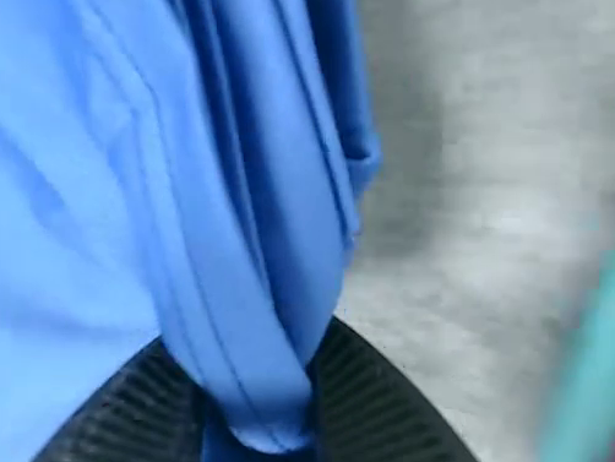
Of point x=526, y=413 and point x=339, y=351, which has the smaller depth?
point x=339, y=351
Find the real distance, not the image one, between point x=339, y=351 and point x=556, y=286. In millimeters, please. Number only.
79
I want to know how far point x=556, y=286 is from the camera. In millimeters, please. Number only.
159
the depth at point x=379, y=217? In millimeters, please. Number only.
151
